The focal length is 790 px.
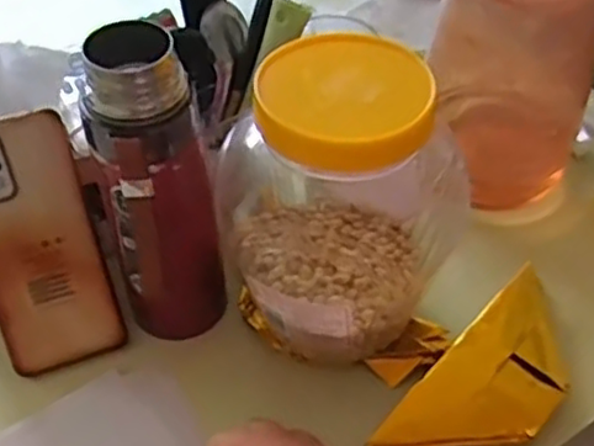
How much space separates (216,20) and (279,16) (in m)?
0.058

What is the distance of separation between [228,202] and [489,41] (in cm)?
20.4

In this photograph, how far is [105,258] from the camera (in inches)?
21.24

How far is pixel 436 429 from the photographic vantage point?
477mm

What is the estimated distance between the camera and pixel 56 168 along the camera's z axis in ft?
1.699

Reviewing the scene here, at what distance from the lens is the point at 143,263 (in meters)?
0.486

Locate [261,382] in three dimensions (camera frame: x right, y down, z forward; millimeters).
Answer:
(-23, 106, 522)

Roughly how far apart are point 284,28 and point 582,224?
26.8 cm

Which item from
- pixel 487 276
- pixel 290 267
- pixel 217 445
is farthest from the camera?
pixel 487 276

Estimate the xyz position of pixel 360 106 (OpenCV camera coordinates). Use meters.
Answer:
(0.033, -0.060, 0.414)

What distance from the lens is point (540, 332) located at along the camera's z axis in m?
0.535

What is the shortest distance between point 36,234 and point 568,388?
35.9 centimetres

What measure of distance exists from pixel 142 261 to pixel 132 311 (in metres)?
0.080

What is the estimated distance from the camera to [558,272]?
22.39 inches

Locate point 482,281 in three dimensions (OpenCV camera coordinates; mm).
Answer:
(137, 43, 582)

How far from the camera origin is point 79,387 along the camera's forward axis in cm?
52.1

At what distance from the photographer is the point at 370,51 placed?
0.446m

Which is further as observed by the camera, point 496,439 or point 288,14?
point 288,14

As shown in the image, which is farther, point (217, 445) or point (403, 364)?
point (403, 364)

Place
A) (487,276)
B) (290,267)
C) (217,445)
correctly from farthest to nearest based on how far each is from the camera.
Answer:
(487,276)
(290,267)
(217,445)

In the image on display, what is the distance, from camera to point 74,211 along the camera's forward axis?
1.721 ft

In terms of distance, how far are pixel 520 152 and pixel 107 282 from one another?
308 mm

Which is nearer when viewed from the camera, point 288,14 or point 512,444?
point 512,444
